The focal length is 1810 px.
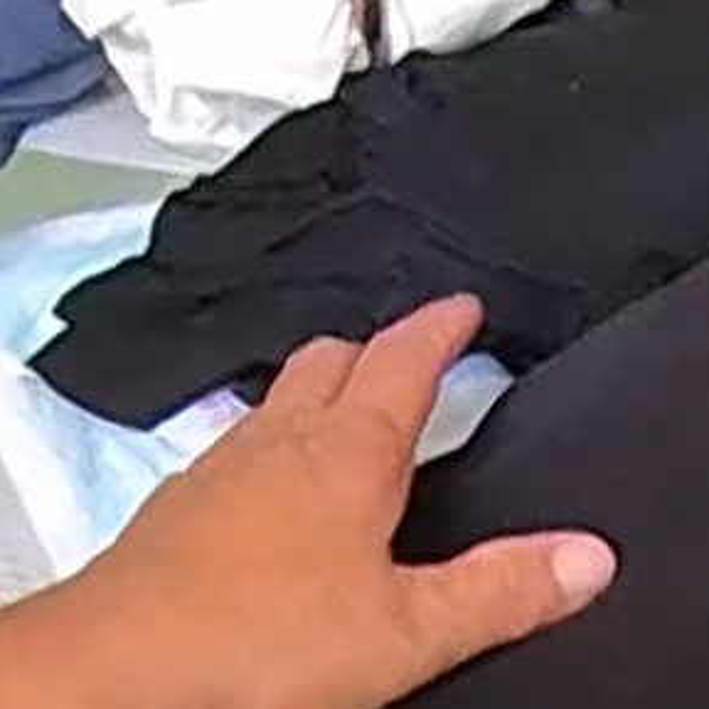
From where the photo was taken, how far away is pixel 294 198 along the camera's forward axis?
567 mm

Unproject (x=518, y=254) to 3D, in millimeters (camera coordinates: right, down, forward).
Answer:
(49, -30, 534)

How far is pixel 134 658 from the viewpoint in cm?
34.2

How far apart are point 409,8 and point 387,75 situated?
0.024 metres

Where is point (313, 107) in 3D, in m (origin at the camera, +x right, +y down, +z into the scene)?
(-0.013, -0.080, 0.585)

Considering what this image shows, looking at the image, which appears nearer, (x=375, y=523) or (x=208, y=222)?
(x=375, y=523)

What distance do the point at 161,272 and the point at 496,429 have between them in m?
0.151

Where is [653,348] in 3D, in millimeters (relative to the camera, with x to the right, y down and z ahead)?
(75, -2, 449)

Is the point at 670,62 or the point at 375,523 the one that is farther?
the point at 670,62

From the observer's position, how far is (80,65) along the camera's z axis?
0.655 meters

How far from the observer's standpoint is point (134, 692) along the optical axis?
1.111 ft

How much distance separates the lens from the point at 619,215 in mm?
538

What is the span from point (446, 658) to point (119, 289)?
0.237 metres

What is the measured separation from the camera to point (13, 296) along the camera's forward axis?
0.585m

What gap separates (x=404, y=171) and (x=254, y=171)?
2.09 inches

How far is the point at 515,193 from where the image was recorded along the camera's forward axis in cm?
54.1

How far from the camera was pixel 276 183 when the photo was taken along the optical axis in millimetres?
574

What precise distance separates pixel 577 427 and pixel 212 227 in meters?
0.180

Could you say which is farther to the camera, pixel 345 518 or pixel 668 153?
pixel 668 153

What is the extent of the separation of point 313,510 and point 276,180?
217 millimetres

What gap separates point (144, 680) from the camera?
34.1cm
